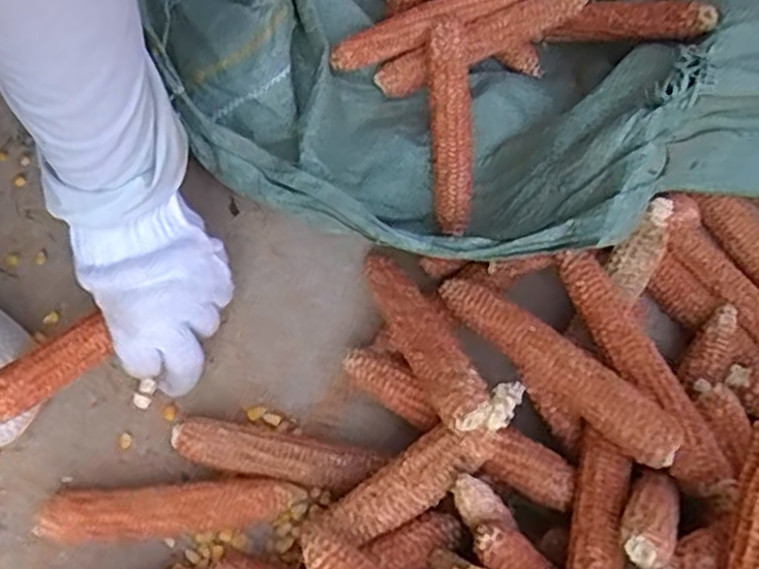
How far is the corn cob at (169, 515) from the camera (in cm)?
47.7
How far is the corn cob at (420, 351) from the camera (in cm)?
48.1
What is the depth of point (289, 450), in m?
0.48
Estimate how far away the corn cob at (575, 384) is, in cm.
47.1
